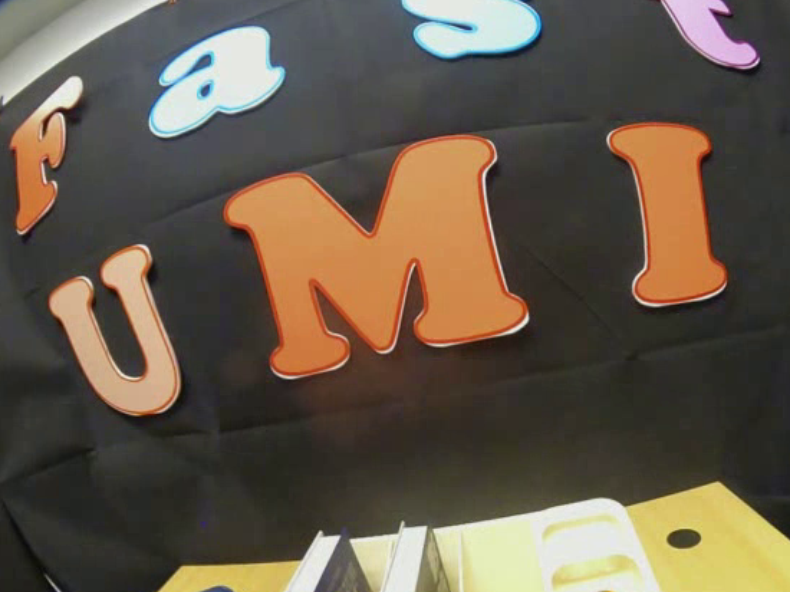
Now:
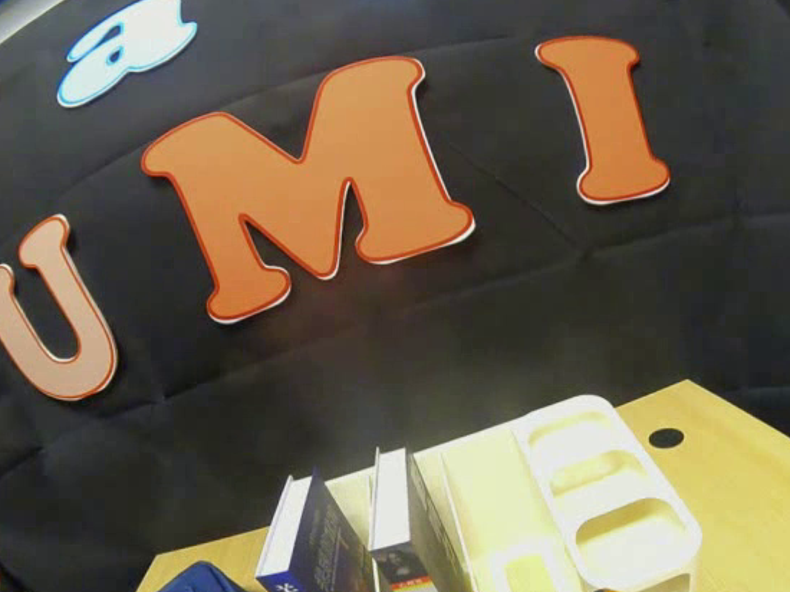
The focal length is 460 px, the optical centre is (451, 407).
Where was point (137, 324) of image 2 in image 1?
[203, 360]
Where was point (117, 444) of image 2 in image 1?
[166, 462]
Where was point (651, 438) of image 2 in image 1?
[667, 538]
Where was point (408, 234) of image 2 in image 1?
[464, 321]
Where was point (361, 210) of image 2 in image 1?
[422, 292]
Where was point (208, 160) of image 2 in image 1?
[287, 221]
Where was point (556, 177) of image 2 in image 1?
[613, 275]
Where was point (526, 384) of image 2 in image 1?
[556, 474]
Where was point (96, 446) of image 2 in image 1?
[146, 459]
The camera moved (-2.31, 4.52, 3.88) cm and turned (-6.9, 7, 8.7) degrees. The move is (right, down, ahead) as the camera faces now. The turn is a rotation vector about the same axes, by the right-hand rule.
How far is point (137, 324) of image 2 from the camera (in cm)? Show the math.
Match in image 1: (203, 360)
Lens distortion: too large to triangulate
Estimated depth ≈ 51.3 cm
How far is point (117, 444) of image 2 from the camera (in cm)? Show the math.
Match in image 1: (166, 462)
Lens distortion: too large to triangulate
Estimated depth ≈ 60.0 cm
